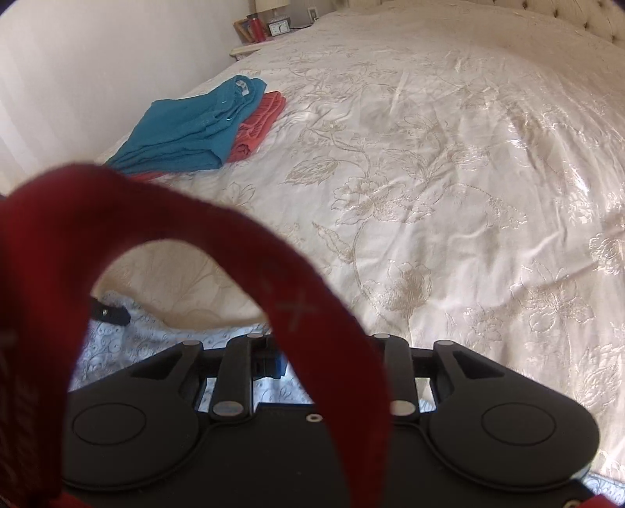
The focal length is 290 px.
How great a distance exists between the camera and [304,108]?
0.43 metres

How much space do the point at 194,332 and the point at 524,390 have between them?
22.7cm

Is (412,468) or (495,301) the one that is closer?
(412,468)

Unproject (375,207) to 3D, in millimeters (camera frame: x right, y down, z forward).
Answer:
(54, -46, 262)

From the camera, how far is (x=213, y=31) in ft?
3.85

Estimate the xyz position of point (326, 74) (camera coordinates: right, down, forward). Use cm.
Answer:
(1.9, -37.1, 50.6)

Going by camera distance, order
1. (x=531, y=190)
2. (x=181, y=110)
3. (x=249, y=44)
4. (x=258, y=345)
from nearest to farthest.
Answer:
(x=258, y=345) → (x=531, y=190) → (x=181, y=110) → (x=249, y=44)

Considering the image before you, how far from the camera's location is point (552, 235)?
0.665ft

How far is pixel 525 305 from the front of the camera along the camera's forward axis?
17.8 cm

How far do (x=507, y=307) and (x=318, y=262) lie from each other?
0.515 ft

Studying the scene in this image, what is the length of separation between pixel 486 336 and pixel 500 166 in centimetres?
19.7

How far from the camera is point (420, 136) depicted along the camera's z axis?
0.32 meters

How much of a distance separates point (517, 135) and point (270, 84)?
47.5 cm

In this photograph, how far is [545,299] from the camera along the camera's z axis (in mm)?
174

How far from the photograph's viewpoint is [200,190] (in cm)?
35.2

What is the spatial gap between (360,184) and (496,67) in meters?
0.53

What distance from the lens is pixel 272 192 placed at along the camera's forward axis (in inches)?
11.89

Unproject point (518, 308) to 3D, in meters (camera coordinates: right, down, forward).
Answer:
(0.152, 0.038, 0.179)

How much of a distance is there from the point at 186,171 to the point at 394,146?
30.0 cm

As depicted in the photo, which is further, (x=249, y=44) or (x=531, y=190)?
(x=249, y=44)

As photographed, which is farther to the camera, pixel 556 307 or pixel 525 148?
pixel 525 148

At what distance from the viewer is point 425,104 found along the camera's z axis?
0.37m

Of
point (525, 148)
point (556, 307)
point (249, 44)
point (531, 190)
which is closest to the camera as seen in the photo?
point (556, 307)
